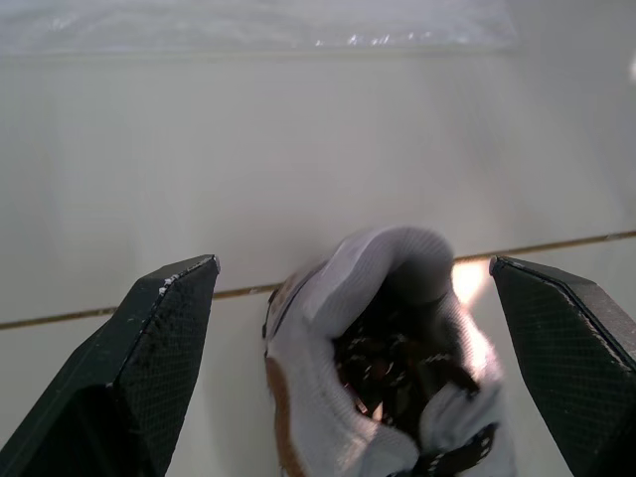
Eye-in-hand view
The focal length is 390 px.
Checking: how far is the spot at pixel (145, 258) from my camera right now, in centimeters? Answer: The camera is 15.2 cm from the spot at pixel (145, 258).
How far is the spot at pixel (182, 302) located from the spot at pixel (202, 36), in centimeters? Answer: Looks like 16.9 cm.
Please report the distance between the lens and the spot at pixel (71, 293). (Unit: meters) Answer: I'd say 0.142 m.
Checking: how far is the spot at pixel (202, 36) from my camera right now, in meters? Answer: 0.198 m or so.
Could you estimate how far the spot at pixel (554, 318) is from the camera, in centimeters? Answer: Its depth is about 7.7 cm.
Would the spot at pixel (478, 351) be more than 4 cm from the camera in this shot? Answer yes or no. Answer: Yes
